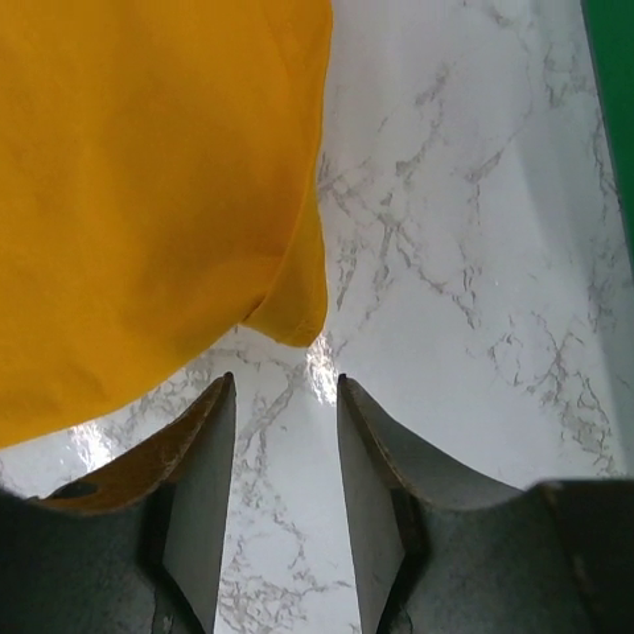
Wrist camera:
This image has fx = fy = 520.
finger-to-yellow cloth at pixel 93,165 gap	9 cm
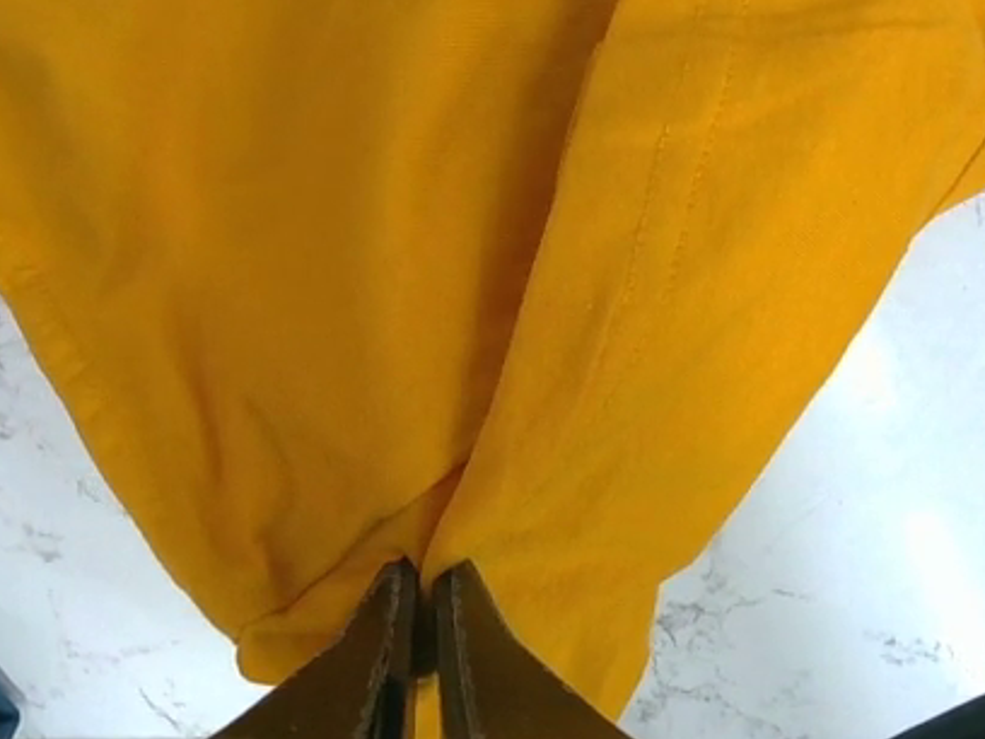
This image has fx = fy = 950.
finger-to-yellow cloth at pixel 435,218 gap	7 cm
